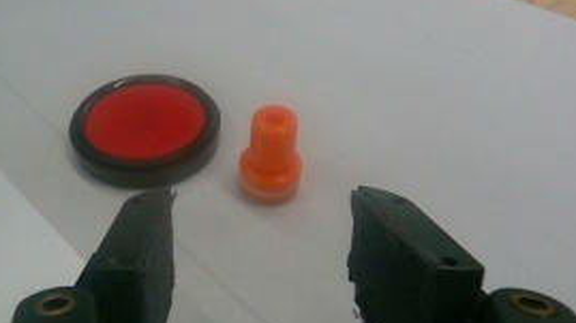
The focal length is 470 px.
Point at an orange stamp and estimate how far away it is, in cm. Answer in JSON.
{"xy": [273, 155], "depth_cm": 18.0}
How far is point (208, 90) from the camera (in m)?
0.248
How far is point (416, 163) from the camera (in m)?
0.210
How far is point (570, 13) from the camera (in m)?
0.345
